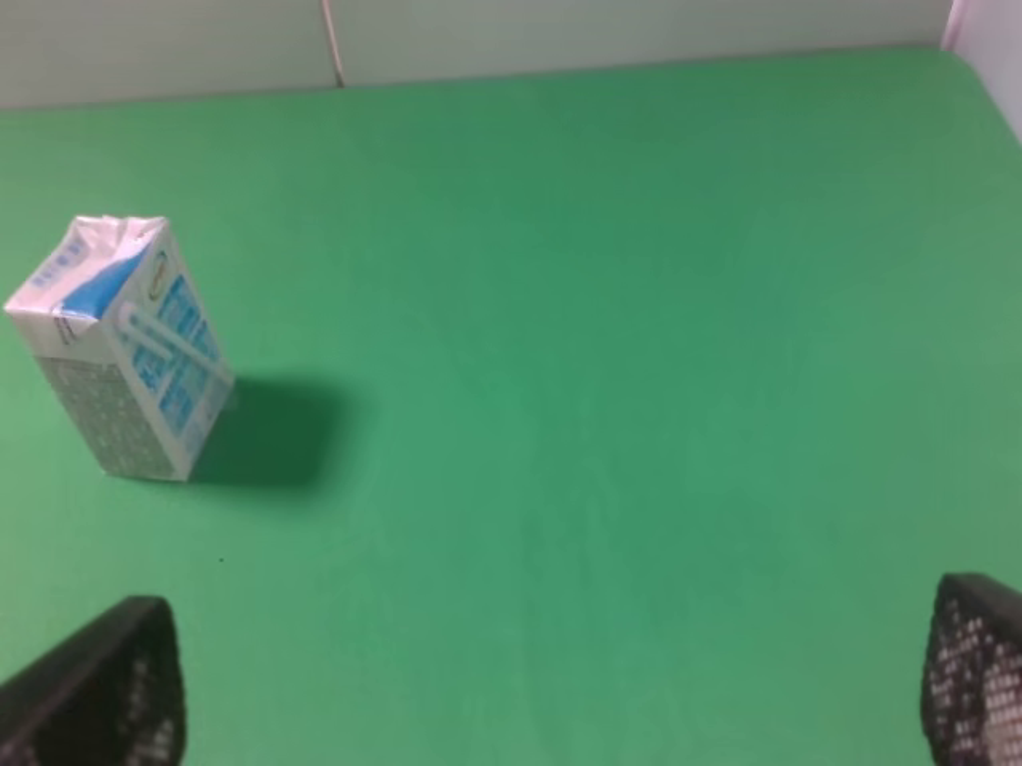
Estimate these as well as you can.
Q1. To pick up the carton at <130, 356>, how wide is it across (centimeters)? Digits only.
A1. 7

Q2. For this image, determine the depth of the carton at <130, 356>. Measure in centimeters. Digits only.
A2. 39

